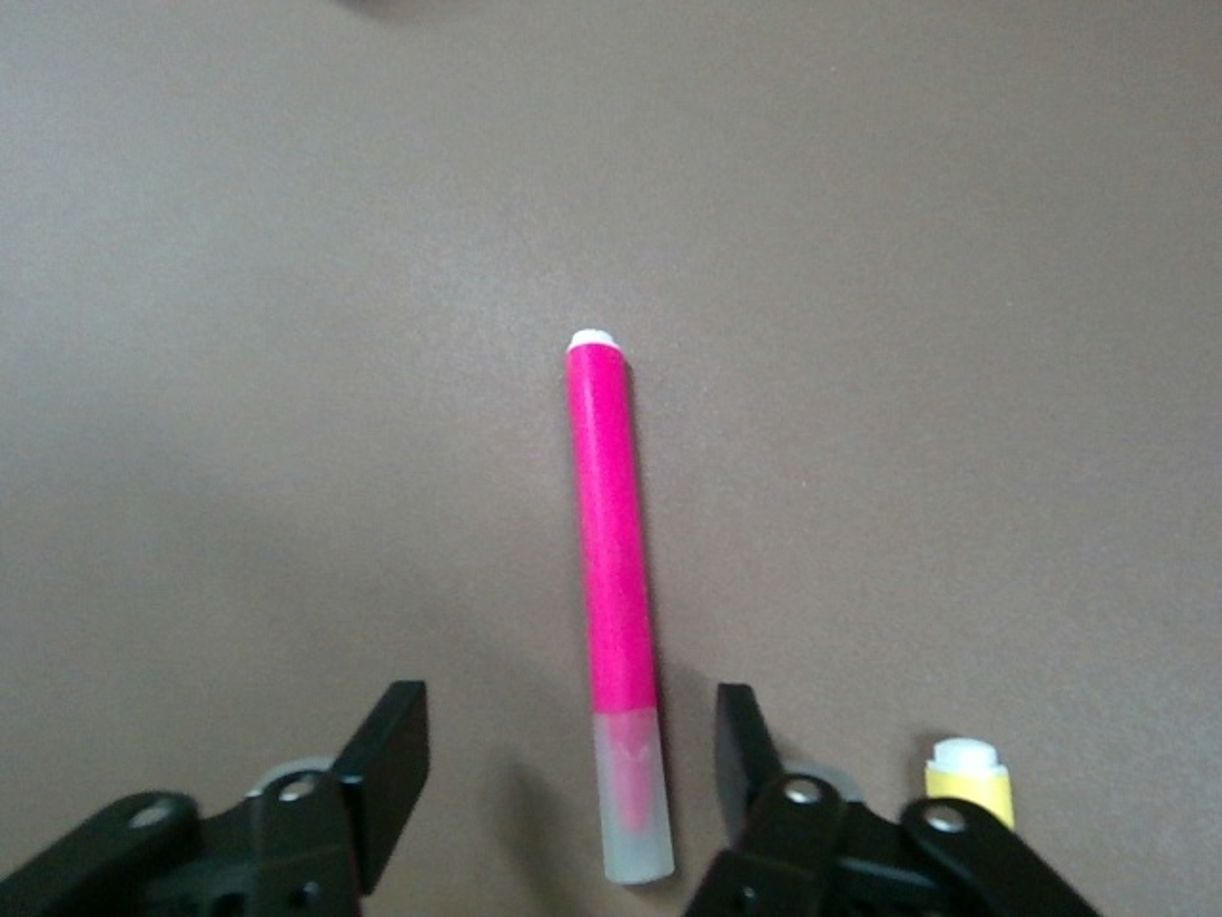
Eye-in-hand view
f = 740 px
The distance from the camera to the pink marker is 16.2 centimetres.
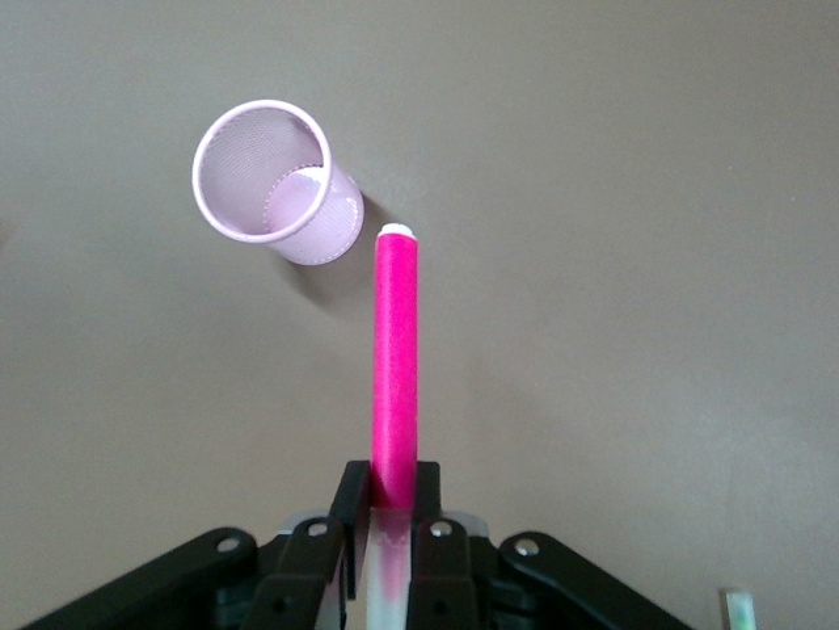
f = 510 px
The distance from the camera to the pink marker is 16.6 centimetres.
